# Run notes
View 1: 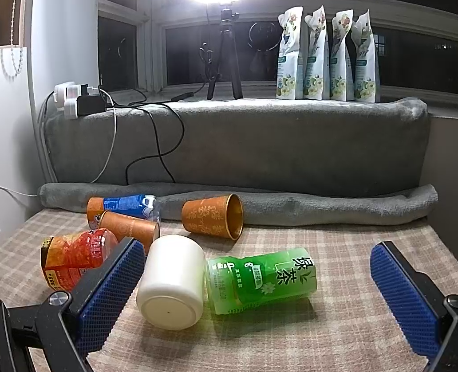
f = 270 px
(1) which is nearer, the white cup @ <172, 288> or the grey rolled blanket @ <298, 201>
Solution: Should be the white cup.
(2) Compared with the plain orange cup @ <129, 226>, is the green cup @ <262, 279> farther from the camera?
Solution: No
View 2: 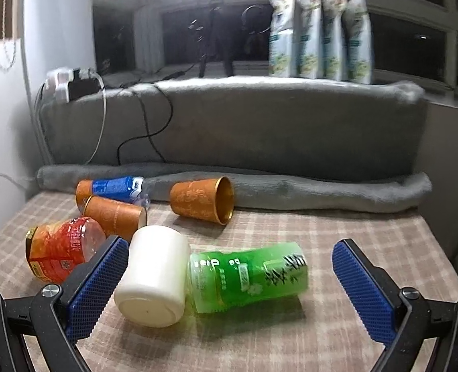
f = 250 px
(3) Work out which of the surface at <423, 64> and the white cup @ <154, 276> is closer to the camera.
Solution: The nearer one is the white cup @ <154, 276>.
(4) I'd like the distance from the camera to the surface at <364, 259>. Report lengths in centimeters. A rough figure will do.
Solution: The camera is 9 cm from the surface at <364, 259>.
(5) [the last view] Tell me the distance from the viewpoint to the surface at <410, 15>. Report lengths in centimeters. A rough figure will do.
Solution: 74 cm or so.
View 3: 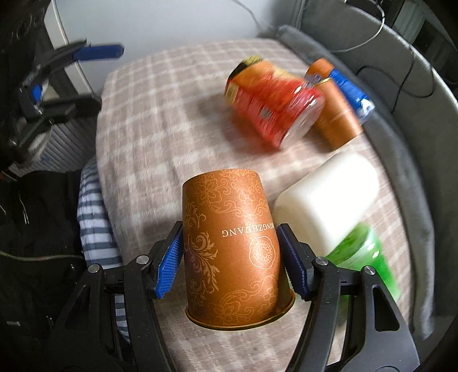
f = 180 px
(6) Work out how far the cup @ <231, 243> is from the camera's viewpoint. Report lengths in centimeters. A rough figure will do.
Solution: The cup @ <231, 243> sits about 8 cm away.
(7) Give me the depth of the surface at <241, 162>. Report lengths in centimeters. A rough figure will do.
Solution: About 20 cm from the camera.
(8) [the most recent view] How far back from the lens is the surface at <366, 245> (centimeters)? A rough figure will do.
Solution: Approximately 11 cm.
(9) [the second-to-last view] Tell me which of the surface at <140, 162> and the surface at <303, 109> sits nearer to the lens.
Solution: I'd say the surface at <303, 109>.
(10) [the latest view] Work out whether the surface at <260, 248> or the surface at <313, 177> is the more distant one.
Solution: The more distant is the surface at <313, 177>.
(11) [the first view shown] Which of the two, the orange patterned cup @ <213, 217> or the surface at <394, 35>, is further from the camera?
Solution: The surface at <394, 35>.
